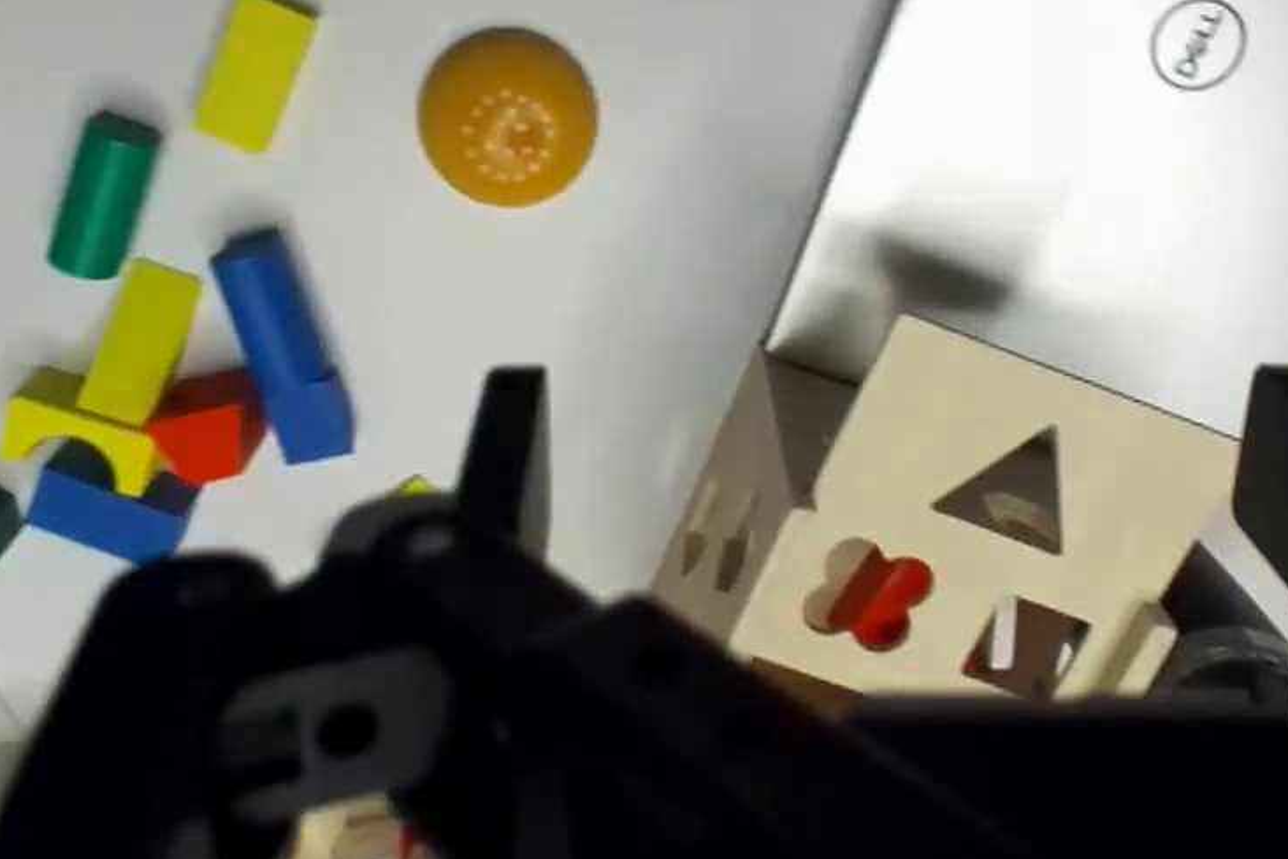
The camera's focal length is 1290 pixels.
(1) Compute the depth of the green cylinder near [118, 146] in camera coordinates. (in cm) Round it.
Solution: 50 centimeters.
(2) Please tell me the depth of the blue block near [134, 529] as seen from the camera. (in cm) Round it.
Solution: 54 centimeters.
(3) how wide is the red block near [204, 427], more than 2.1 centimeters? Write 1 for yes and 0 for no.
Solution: 1
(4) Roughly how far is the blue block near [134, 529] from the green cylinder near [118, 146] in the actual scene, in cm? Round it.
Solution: 16 centimeters.
